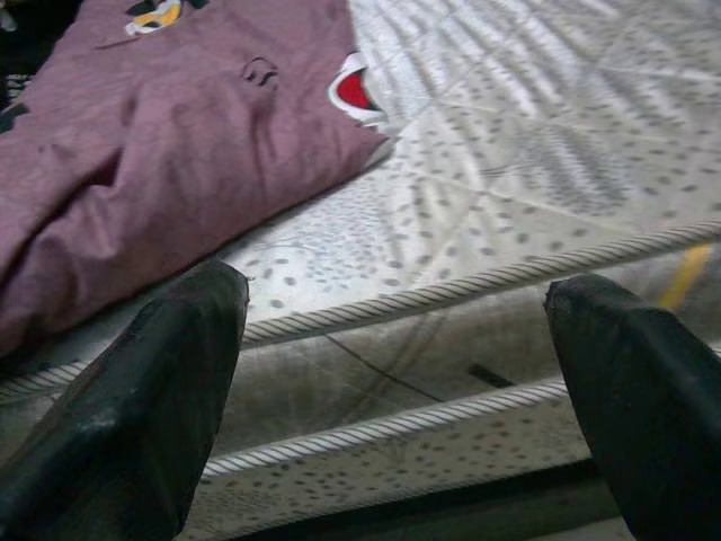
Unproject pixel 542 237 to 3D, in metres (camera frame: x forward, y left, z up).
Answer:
(0.265, -0.105, 0.017)

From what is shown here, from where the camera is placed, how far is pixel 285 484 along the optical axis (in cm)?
30.1

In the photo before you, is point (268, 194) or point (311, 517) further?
point (311, 517)

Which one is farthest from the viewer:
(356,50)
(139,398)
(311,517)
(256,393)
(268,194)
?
(356,50)

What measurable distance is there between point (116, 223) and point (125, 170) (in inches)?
1.20

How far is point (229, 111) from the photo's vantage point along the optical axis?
29.0 cm

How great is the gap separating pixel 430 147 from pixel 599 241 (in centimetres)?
14.3

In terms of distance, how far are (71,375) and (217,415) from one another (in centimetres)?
20.1

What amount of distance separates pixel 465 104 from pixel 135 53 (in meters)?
0.425

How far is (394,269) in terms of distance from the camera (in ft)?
0.865

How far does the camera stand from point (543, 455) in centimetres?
33.9

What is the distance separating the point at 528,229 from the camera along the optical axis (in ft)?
0.889

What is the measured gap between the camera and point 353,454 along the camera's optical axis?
11.22 inches

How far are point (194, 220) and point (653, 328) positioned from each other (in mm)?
245

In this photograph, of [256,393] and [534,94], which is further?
[534,94]

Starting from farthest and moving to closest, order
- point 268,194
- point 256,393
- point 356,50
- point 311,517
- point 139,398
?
point 356,50 > point 311,517 > point 268,194 > point 256,393 > point 139,398

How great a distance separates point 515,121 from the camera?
0.358 meters

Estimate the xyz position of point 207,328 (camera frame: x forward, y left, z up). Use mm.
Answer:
(76, 25, -10)

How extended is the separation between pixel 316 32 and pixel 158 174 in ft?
1.050

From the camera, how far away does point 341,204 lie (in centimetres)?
31.2

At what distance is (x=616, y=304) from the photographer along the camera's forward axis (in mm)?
78

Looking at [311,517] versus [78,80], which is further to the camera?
[78,80]

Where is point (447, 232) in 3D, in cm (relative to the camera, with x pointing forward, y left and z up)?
(27.9, -5.3, 2.1)
